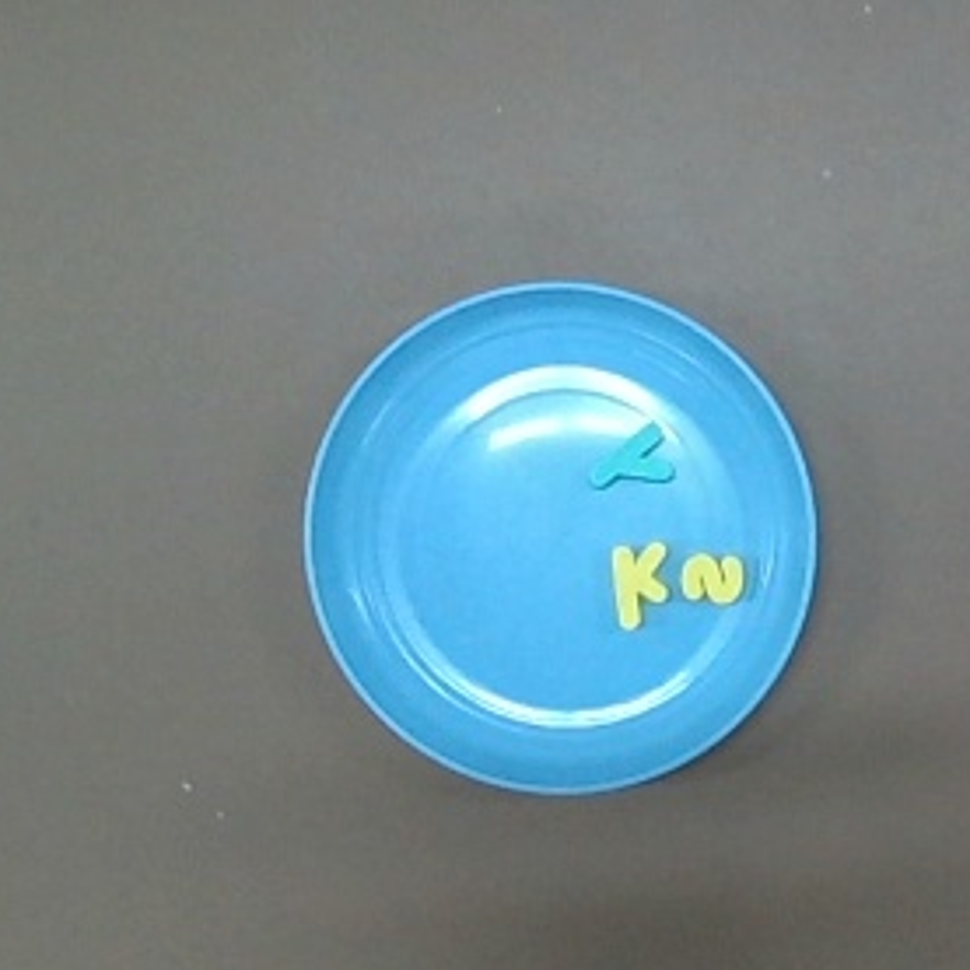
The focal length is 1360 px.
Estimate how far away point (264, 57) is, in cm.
53.8
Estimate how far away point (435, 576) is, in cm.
54.0
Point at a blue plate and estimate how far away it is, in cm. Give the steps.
Pixel: (442, 579)
Endpoints: (306, 539), (817, 539)
Size in pixels = 817 - 306 = 511 px
Physical size ≈ 19.8 cm
Distance from the camera = focal length · physical size / size in pixels = 1360 · 19.8 / 511 = 52.7 cm
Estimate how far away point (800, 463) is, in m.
0.515
